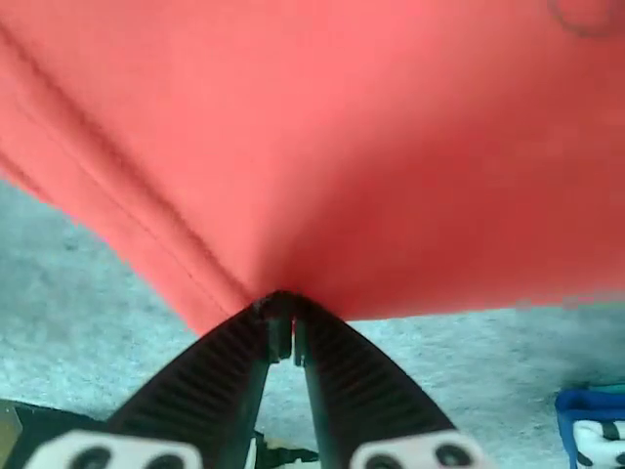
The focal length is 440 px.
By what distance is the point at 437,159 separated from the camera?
0.103m

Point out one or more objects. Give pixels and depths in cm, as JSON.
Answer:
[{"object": "red shirt", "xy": [371, 147], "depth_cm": 10.1}]

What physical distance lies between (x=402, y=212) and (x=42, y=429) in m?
0.239

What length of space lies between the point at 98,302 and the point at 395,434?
0.126 meters

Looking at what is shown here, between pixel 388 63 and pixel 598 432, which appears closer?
pixel 388 63

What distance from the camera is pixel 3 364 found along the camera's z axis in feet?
0.662

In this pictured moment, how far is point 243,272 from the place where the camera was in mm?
134

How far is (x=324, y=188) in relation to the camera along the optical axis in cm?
11.0

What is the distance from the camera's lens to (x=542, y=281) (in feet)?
0.448

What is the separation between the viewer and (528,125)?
99 millimetres

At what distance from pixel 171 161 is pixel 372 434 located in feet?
0.264

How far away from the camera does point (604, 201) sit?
0.372 ft

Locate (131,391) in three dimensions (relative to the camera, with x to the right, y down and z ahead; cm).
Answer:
(-9.3, 7.6, 21.6)

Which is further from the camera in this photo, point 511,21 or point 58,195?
point 58,195

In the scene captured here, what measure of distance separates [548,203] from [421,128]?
1.71 inches

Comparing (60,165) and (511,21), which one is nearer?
(511,21)

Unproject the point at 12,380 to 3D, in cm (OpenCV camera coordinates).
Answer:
(-15.0, 7.0, 21.2)

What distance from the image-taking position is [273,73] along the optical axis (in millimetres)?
95
